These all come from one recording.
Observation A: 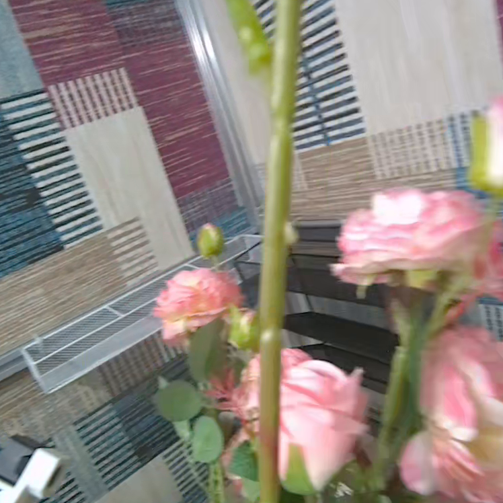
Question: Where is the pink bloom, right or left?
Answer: right

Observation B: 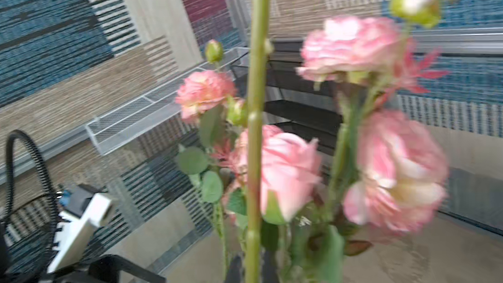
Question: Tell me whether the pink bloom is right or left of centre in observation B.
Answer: right

